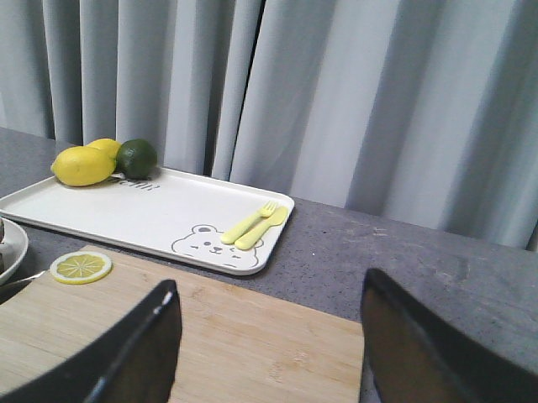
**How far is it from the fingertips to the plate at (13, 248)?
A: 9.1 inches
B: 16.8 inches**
B

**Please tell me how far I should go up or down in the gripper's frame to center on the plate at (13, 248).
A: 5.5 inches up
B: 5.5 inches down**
B

